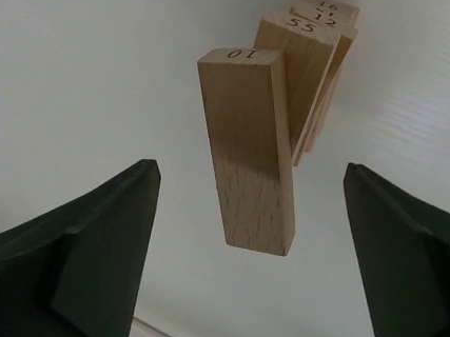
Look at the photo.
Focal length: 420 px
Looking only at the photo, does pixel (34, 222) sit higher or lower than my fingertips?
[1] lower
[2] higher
1
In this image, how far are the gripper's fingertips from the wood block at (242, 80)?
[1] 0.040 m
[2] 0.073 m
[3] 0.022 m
1
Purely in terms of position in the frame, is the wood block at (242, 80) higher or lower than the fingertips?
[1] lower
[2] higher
2
